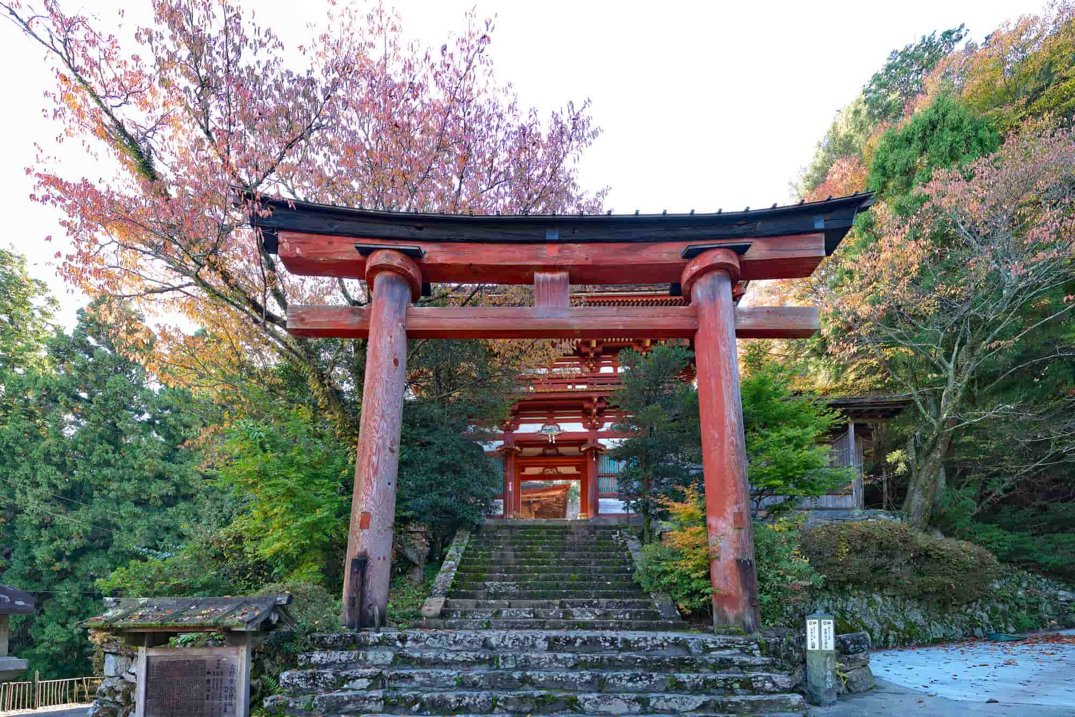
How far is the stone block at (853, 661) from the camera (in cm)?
701.6
